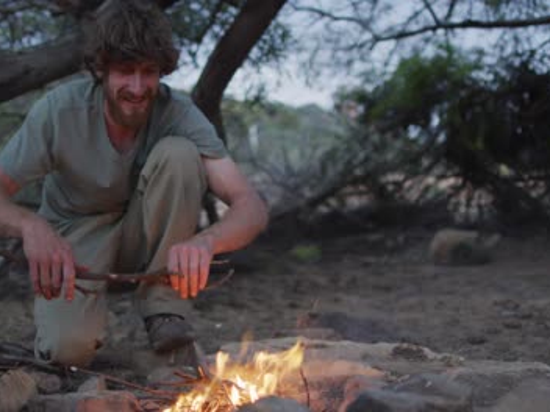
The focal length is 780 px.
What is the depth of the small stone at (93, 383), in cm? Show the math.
Opposite edges: (77, 388), (106, 386)
Actual span ≈ 9.2 cm
Span in the image = √((106 − 77)² + (388 − 386)²) = 29 px
Distance = focal length × actual span / span in the image = 780 × 9.2 / 29 = 247.4 cm
